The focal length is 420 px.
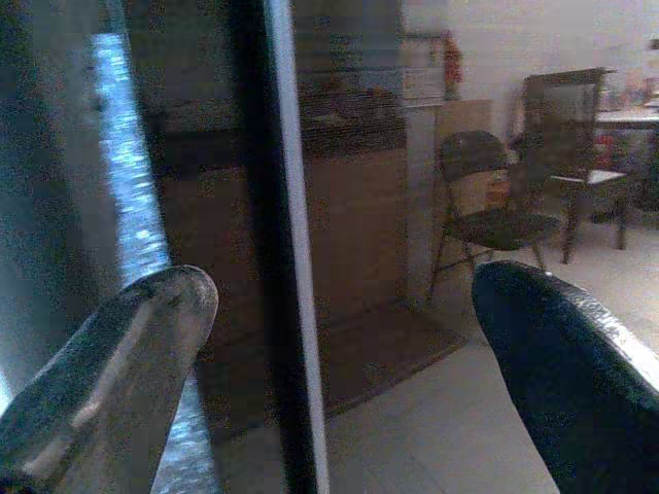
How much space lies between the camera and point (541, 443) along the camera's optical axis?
77mm

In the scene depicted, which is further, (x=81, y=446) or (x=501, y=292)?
(x=501, y=292)

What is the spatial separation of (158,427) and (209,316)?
0.030m

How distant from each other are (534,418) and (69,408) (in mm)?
78

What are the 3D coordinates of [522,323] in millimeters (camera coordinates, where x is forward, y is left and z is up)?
(80, -37, -16)

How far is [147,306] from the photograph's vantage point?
7.5 centimetres

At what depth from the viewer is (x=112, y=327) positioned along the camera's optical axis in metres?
0.068

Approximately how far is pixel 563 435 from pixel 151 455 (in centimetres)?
7.0

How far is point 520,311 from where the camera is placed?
8.0 cm

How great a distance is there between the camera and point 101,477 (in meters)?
0.057

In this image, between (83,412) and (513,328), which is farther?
(513,328)

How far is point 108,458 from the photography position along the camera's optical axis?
5.9 cm

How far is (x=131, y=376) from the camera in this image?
0.214 feet

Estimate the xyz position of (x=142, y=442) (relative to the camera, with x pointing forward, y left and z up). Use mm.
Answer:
(67, 30, -33)

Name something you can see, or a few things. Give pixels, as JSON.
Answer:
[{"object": "fridge", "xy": [295, 236]}]

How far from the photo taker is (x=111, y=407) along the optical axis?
0.198ft

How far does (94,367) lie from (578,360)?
2.93 inches
